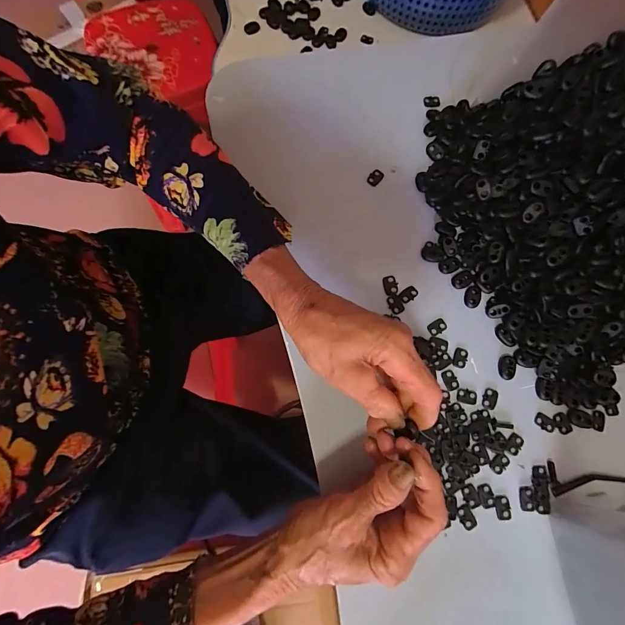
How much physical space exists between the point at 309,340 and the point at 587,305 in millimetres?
253

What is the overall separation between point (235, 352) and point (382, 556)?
858mm

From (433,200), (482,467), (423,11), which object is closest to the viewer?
(482,467)

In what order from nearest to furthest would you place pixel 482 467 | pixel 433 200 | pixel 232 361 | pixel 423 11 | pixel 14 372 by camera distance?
pixel 14 372, pixel 482 467, pixel 433 200, pixel 423 11, pixel 232 361

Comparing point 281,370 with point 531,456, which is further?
point 281,370

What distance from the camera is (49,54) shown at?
0.22 m

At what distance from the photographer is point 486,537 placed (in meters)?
0.29

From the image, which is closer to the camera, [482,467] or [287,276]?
[287,276]

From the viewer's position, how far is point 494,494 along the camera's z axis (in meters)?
0.30

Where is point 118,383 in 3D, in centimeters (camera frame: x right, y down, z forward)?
(-19.7, 7.2, 35.5)

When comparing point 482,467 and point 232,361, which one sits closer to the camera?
point 482,467

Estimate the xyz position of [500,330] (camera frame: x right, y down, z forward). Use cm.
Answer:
(18.0, 1.7, 32.8)

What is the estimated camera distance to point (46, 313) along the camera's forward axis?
0.840ft

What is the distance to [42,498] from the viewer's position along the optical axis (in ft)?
0.96

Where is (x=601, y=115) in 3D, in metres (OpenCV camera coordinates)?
(0.247, -0.169, 0.291)

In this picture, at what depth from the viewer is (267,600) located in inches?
9.15

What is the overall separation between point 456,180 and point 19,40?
35.1cm

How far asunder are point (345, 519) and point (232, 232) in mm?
214

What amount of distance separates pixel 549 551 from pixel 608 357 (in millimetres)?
173

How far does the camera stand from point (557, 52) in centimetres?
31.0

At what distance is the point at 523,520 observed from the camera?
0.29 meters

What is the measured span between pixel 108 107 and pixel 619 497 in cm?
51.1

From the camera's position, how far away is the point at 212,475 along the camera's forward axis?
395mm
